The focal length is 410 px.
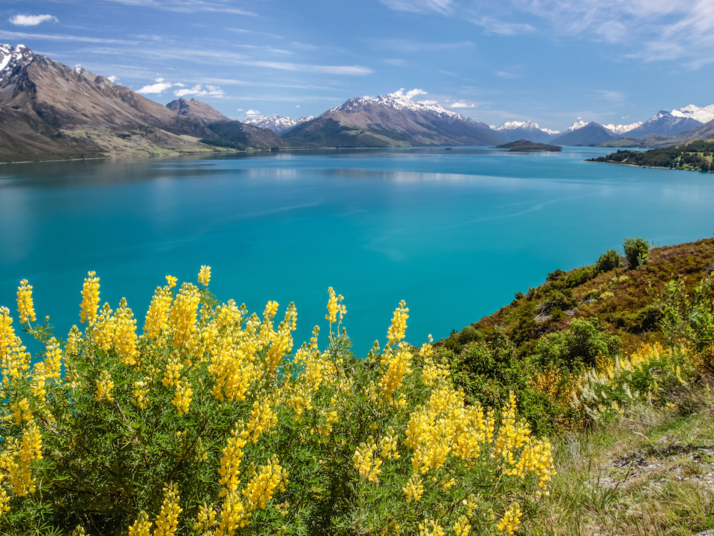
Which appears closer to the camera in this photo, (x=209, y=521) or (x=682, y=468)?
(x=209, y=521)

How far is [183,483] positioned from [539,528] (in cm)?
343

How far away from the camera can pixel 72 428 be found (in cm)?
345

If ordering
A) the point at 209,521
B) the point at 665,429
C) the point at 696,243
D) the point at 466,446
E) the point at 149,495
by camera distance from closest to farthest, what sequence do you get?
the point at 209,521, the point at 149,495, the point at 466,446, the point at 665,429, the point at 696,243

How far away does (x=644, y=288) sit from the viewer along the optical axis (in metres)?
26.7

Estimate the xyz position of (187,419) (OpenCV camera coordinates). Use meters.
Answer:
(-1.51, 1.35, 3.55)

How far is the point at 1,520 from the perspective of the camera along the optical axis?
10.4 feet

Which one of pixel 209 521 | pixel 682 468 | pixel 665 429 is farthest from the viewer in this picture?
pixel 665 429

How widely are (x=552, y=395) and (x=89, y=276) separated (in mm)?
13711

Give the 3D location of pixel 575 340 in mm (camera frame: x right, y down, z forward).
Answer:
(9700, 3296, 18800)

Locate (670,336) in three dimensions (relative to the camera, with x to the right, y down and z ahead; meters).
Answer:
(4.99, 1.11, 6.79)

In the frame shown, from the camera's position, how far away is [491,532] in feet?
12.0

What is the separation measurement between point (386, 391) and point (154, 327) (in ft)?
8.56

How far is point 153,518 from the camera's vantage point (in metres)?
3.47

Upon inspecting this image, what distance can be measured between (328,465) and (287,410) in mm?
668

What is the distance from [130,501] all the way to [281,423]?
1467 mm

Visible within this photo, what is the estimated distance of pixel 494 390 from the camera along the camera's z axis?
39.4 feet

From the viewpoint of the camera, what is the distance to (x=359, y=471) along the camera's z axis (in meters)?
3.26

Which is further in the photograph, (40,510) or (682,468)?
(682,468)

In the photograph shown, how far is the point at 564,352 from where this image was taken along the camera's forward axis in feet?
61.4

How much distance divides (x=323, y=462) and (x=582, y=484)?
3163 mm

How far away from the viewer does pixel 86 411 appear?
3.43m

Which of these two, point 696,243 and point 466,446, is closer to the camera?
point 466,446
